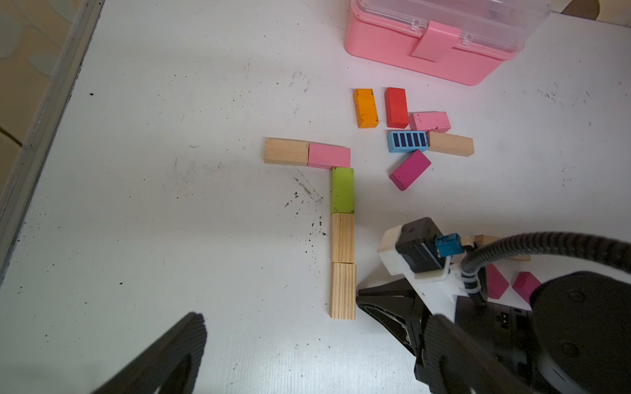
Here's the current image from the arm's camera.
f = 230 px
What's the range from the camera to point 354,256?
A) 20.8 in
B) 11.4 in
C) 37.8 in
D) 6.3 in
B)
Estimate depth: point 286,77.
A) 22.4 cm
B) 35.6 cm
B)
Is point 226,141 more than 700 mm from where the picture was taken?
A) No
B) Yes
A)
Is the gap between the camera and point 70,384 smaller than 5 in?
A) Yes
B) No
B)
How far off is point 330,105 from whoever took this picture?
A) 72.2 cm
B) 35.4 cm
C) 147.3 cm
B)
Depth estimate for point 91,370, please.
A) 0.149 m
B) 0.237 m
B)
